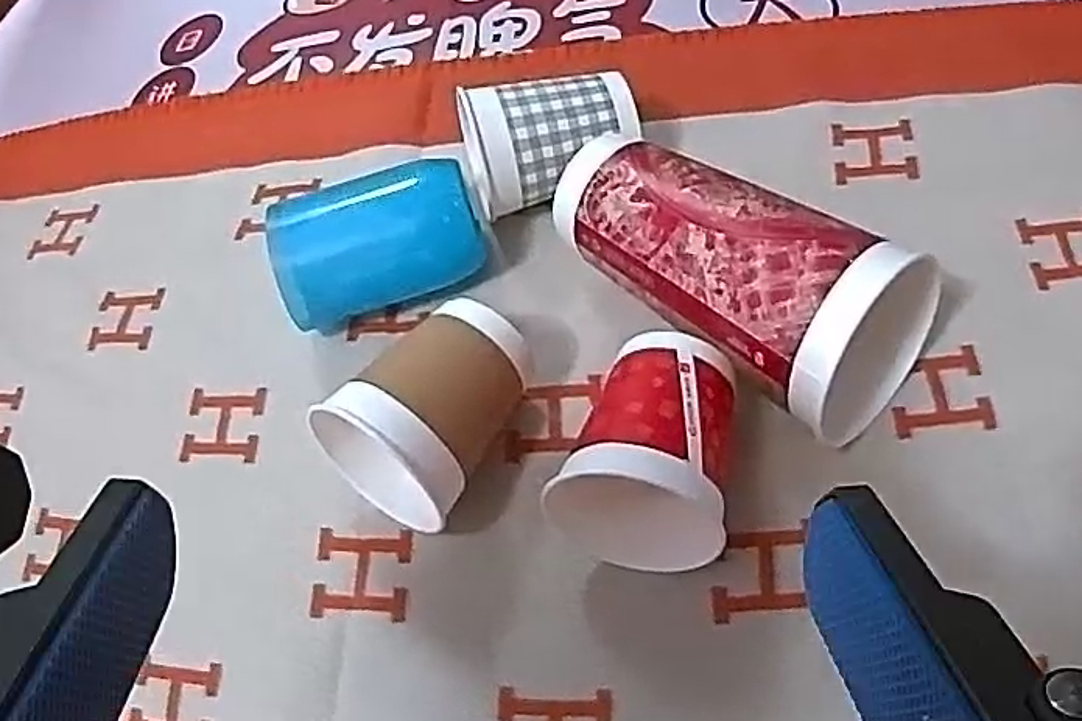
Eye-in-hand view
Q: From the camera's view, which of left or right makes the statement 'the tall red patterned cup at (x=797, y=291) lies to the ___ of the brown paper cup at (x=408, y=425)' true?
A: right
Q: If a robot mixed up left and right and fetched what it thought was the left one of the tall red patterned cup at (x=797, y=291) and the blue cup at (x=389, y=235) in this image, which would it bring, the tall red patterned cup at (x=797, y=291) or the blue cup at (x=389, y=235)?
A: the tall red patterned cup
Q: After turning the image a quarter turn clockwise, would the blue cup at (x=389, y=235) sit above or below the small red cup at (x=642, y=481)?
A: above
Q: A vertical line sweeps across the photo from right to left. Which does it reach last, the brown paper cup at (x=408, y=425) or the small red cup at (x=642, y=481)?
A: the brown paper cup
